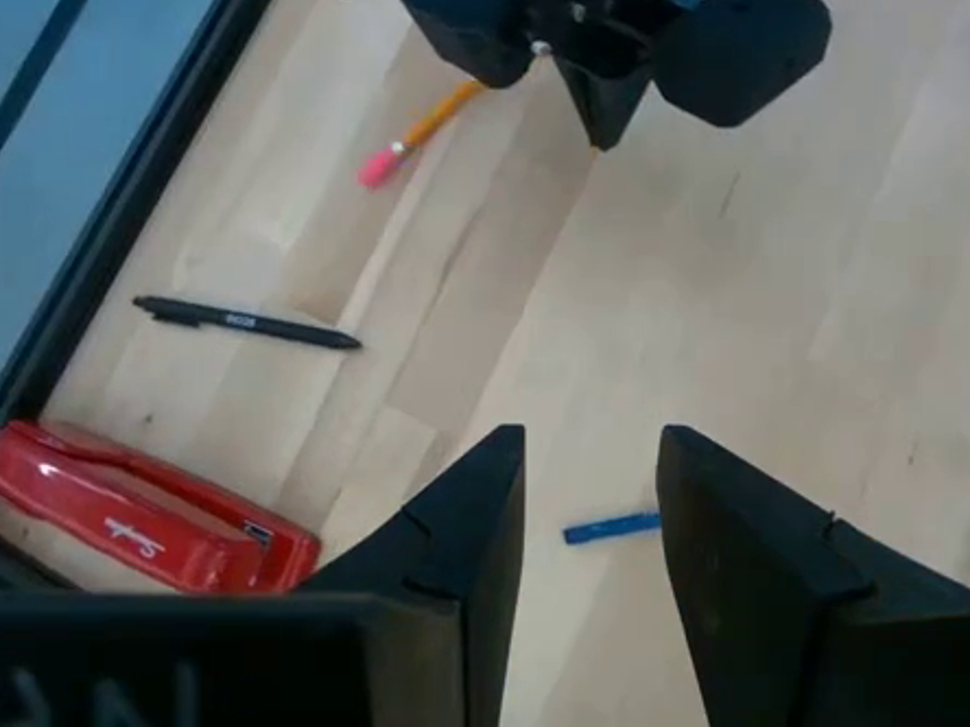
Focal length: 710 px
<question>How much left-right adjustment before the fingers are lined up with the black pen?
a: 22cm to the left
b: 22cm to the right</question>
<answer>a</answer>
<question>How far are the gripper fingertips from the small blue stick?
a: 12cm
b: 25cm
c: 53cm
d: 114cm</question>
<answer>b</answer>
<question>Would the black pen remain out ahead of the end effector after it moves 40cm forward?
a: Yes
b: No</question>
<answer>b</answer>
